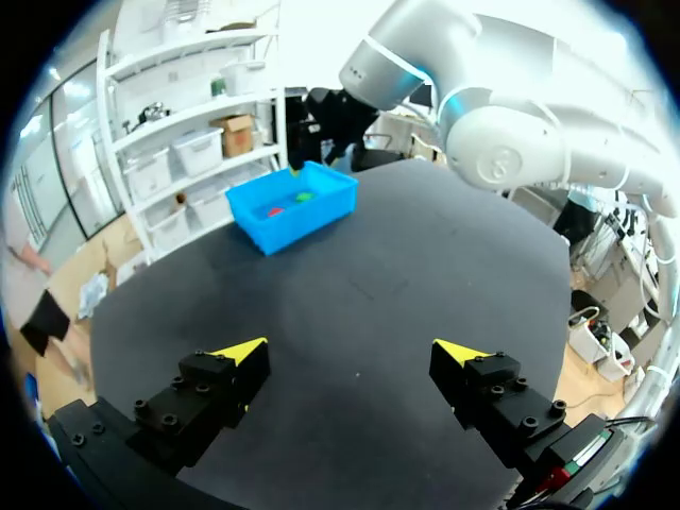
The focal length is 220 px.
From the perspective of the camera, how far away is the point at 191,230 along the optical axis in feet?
4.123

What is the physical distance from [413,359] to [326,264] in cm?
20.1

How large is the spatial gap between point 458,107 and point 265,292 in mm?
334

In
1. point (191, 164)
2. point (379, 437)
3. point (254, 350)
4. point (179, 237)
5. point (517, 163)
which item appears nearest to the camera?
point (254, 350)

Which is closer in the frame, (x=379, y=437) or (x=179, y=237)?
(x=379, y=437)

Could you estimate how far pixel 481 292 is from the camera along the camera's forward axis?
338 mm

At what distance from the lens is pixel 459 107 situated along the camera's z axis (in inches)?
5.89

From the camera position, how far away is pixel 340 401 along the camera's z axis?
0.215 metres

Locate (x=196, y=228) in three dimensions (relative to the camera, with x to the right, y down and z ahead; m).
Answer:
(-1.060, -0.216, 1.277)

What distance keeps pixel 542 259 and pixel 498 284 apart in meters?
0.232

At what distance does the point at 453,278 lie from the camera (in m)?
0.358

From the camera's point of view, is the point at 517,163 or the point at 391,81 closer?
the point at 517,163

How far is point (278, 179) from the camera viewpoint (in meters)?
0.472

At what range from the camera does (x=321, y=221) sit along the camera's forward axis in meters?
0.425

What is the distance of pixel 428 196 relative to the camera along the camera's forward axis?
579mm

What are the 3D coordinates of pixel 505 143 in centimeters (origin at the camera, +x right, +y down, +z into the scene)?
(13.2, -9.9, 13.7)

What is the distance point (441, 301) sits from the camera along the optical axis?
1.060 ft

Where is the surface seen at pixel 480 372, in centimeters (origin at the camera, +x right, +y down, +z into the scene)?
(4.7, 4.0, 6.2)

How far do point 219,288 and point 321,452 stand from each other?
276mm

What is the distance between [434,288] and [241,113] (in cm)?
188.5

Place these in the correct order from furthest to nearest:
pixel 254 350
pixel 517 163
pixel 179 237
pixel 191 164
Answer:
pixel 179 237 → pixel 191 164 → pixel 517 163 → pixel 254 350

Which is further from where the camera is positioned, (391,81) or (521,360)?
(521,360)

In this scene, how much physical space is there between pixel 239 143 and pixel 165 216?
0.691 meters
